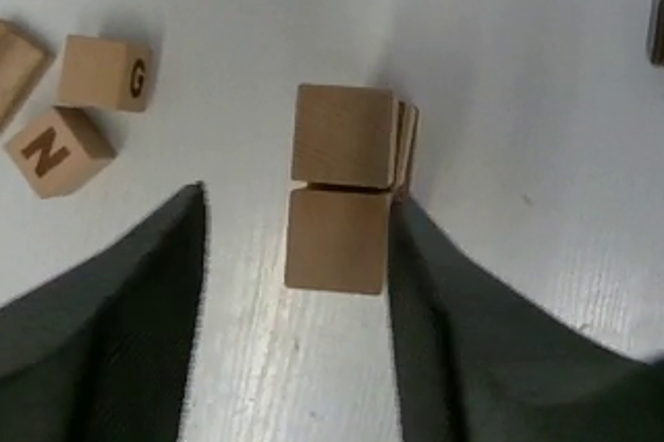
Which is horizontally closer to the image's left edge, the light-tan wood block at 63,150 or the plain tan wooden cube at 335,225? the light-tan wood block
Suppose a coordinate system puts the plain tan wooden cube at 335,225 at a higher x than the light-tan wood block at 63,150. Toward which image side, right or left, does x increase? right
